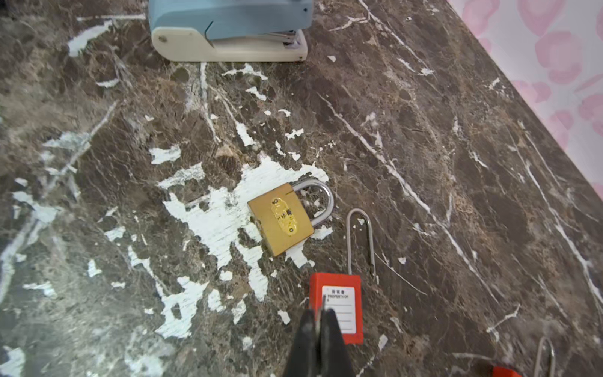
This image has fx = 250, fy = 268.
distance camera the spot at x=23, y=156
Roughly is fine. Measured from the camera, the spot at x=23, y=156 is 196mm away.
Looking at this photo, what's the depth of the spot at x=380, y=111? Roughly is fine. The z-distance from the camera to the spot at x=380, y=111 is 296mm.
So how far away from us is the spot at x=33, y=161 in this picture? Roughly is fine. By my estimate, the spot at x=33, y=161 is 197mm from the camera.
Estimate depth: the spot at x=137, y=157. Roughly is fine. The photo places the spot at x=137, y=157 at a depth of 214mm.
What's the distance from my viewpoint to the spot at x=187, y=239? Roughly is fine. The spot at x=187, y=239 is at a depth of 203mm.
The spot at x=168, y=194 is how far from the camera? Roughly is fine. The distance from the camera to the spot at x=168, y=194 comes out to 211mm.
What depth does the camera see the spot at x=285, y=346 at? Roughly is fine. The spot at x=285, y=346 appears at a camera distance of 195mm.
